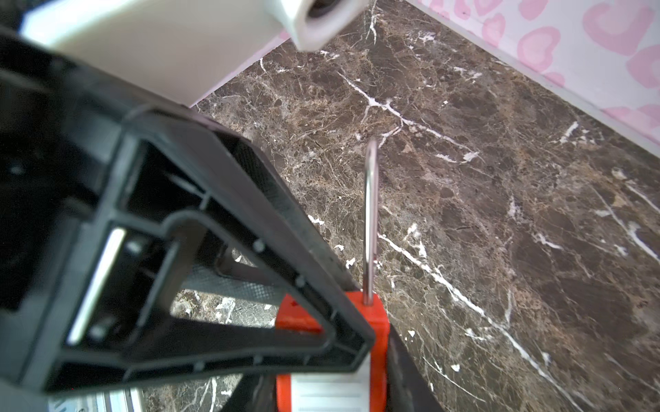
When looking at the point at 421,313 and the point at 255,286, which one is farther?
the point at 421,313

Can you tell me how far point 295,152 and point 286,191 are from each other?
12.17 inches

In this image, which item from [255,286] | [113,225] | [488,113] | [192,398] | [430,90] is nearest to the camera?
[113,225]

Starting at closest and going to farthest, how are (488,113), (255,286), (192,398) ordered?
1. (255,286)
2. (192,398)
3. (488,113)

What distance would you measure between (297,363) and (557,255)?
0.341 meters

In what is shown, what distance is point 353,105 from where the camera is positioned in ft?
1.319

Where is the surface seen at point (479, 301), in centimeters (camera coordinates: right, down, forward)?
(17.6, 10.4, 26.9)

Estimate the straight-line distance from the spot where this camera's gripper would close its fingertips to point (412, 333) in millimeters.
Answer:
222

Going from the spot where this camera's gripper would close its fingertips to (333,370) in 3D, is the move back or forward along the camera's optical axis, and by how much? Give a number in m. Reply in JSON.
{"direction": "back", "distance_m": 0.024}

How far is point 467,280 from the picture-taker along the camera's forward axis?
279 mm

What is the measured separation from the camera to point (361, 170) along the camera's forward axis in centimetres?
35.6

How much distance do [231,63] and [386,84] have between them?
1.243 ft

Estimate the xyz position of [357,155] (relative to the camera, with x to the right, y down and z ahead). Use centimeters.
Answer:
(4.6, -7.6, 36.6)

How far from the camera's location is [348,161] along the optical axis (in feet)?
1.202

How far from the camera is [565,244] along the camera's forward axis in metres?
0.271

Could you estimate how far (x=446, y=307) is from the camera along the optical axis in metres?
0.273

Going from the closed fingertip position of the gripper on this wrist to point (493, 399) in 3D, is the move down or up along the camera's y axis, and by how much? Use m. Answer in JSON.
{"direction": "down", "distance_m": 0.135}

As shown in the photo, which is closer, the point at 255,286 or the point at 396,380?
the point at 396,380

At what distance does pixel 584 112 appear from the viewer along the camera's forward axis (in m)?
0.320

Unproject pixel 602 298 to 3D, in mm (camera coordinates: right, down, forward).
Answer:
(295, 92, 248)

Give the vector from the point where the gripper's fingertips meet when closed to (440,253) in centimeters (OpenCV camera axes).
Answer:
(14.4, 0.5, 20.0)

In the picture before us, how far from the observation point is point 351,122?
1.282ft

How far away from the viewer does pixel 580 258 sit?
264mm

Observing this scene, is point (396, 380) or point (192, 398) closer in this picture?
point (396, 380)

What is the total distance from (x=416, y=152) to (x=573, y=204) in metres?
0.196

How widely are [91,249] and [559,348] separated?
1.220 feet

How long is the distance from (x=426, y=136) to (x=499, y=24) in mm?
227
